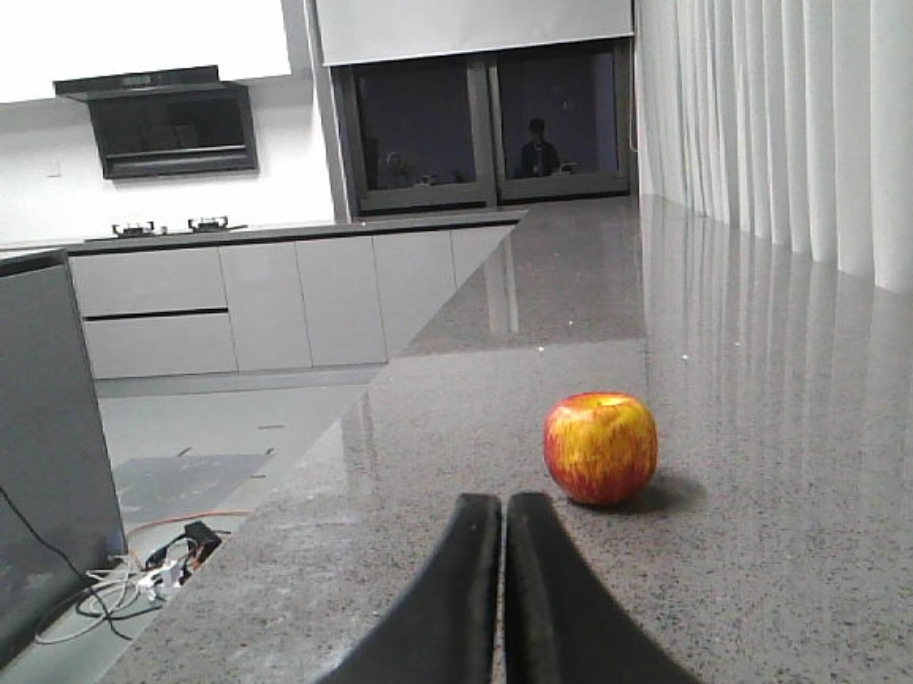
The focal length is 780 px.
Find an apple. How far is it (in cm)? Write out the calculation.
Location: (600, 448)
Edges: (545, 449), (657, 449)
Size in pixels = 657 - 545 = 112 px
Real size: about 6.9 cm
Depth = focal length * real size / size in pixels = 780 * 6.9 / 112 = 48.1 cm
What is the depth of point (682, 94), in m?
2.805
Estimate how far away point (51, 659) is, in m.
1.910
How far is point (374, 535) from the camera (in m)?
0.477
